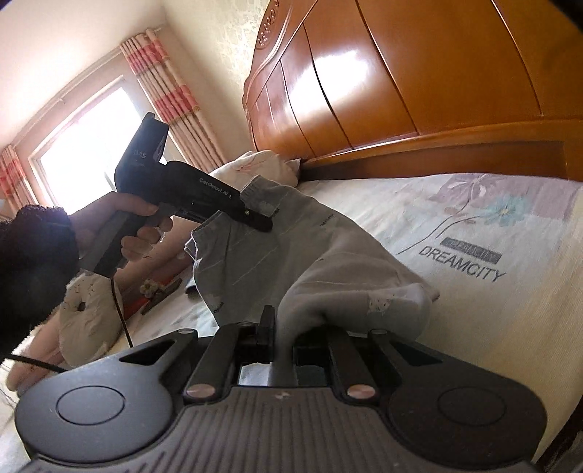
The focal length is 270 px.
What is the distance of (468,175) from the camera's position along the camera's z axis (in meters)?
0.324

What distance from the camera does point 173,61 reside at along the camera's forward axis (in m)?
2.092

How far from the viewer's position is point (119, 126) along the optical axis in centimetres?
224.9

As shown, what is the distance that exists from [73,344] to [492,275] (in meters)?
0.981

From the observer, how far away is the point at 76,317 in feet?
2.207

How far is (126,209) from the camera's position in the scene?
0.778 ft

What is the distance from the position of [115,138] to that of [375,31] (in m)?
2.838

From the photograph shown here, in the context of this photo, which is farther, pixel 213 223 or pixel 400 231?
pixel 400 231

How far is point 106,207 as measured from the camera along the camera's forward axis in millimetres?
235

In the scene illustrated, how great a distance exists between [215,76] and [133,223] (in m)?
2.250

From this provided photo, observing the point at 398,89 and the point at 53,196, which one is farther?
the point at 53,196

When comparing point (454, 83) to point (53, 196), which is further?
point (53, 196)

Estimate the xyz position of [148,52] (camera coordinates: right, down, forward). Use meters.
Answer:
(-1.350, -1.975, 1.930)

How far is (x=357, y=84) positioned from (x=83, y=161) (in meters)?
2.950

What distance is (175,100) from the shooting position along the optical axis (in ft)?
7.076

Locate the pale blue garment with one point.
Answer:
[321, 261]

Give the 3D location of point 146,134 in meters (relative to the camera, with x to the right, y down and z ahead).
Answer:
(-0.137, -0.115, 0.228)

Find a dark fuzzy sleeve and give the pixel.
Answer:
(33, 261)

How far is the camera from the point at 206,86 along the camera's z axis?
88.93 inches
